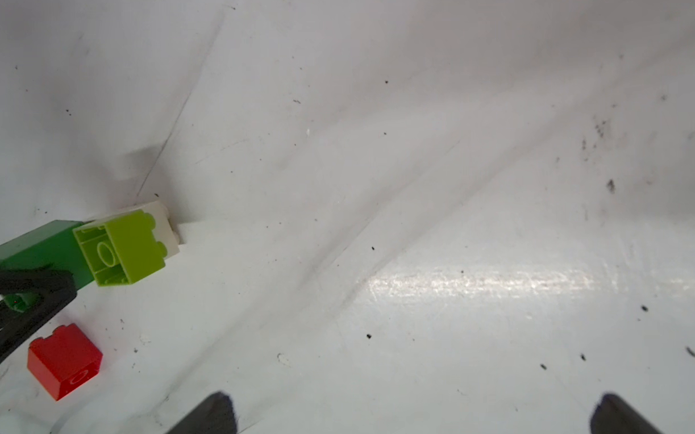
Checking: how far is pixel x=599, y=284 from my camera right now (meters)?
Roughly 0.129 m.

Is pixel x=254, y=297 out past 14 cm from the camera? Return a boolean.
True

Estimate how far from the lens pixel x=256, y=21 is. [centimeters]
Roughly 17.1 cm.

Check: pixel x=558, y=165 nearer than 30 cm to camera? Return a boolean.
True

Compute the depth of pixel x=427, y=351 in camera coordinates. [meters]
Roughly 0.182 m.

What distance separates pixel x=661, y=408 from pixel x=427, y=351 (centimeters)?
Roughly 9.6 cm.

